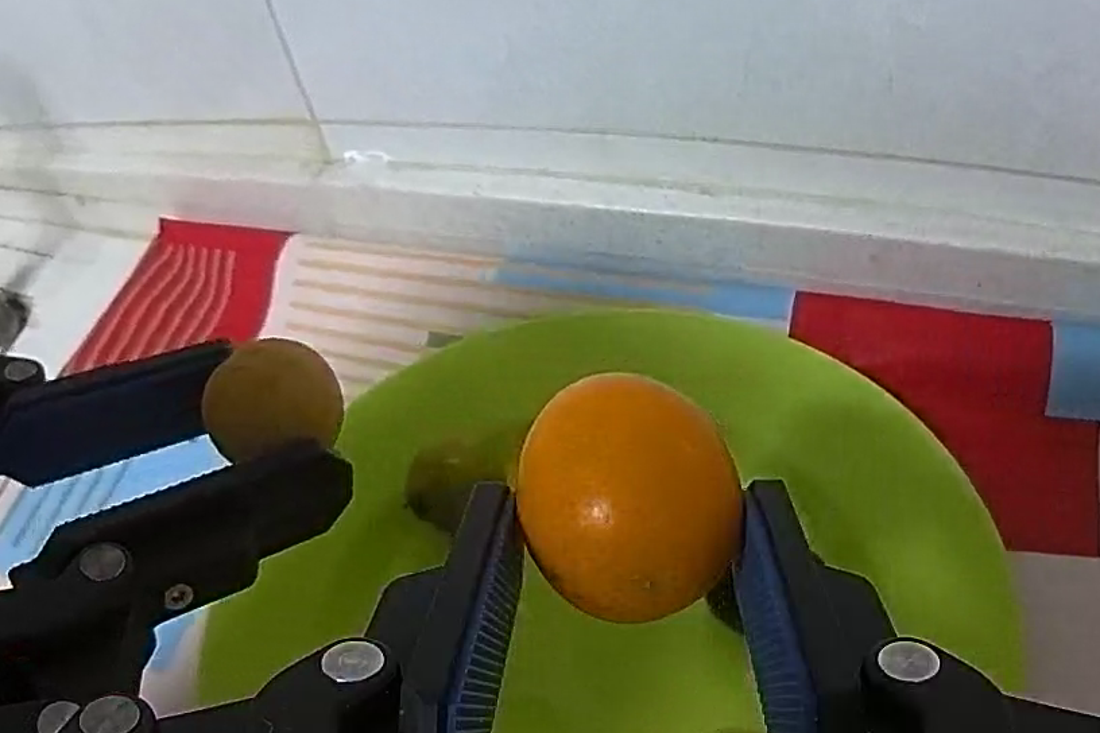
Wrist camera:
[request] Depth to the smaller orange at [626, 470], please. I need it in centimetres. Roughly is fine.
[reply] 11 cm
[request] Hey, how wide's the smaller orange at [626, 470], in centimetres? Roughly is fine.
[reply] 3 cm
